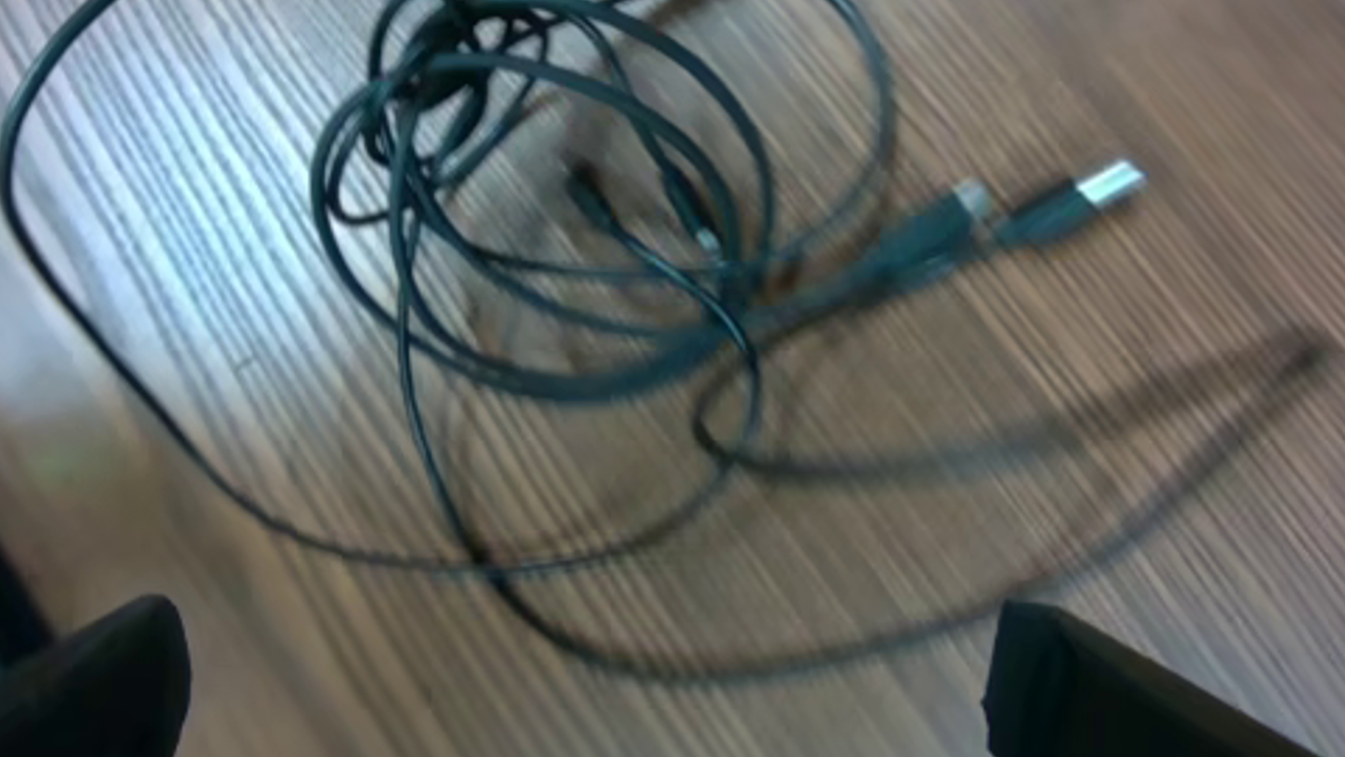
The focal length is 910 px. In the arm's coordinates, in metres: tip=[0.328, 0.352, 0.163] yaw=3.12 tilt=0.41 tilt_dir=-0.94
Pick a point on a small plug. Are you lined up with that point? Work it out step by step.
Small plug: at (1063, 208)
Going straight down, the gripper lands at: (760, 376)
Error right in the image ≈ 0.076 m
Error up in the image ≈ 0.048 m
Image right, in the arm's axes = (cos(yaw), sin(yaw)) = (cos(3.12), sin(3.12)) = (-1.000, 0.022)
Image up, in the arm's axes = (-sin(yaw), cos(yaw)) = (-0.022, -1.000)
Move = error right × image right + error up × image up = 0.076 × (-1.000, 0.022) + 0.048 × (-0.022, -1.000) = (-0.077, -0.046) m
New position = tip + move = (0.328, 0.352) + (-0.077, -0.046) = (0.251, 0.306) m
Distance to move = √((-0.077)² + (-0.046)²) = 0.090 m
Lined up (within 0.02 m)? 0.090 ≥ 0.02, so no
